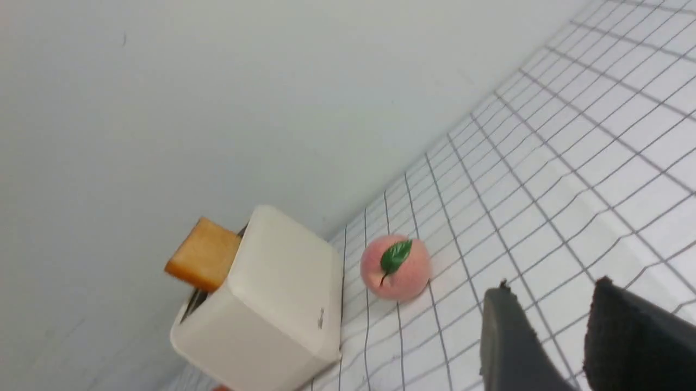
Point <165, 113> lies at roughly 745 mm from the camera.
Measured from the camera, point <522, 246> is 441 mm away.
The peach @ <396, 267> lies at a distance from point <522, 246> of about 122 mm.
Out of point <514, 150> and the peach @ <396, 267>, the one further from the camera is point <514, 150>.
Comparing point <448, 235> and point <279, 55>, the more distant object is point <279, 55>.
